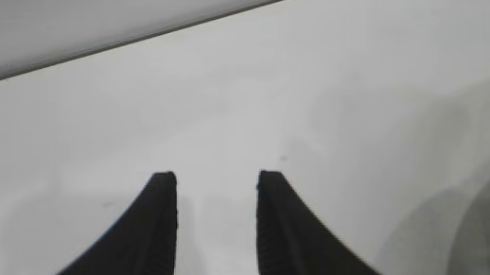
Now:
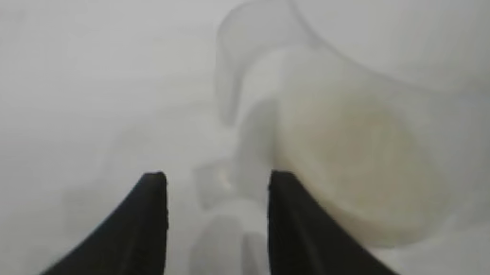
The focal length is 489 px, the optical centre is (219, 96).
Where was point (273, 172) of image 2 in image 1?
on the gripper
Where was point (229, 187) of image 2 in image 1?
out of view
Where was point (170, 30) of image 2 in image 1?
out of view
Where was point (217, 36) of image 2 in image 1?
out of view
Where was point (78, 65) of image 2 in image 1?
out of view
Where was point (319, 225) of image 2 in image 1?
on the gripper
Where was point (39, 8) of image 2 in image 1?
out of view
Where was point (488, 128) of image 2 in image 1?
out of view
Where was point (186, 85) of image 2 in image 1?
out of view
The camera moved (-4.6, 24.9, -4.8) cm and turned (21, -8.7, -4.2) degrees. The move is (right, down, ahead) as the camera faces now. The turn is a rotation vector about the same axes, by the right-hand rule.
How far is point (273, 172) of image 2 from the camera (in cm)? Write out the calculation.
Same point in image 1: it moves with the camera, so can't triangulate
Depth ≈ 12.0 cm
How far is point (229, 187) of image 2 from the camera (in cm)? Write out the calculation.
Same point in image 1: out of view, so can't triangulate
Depth ≈ 17.6 cm
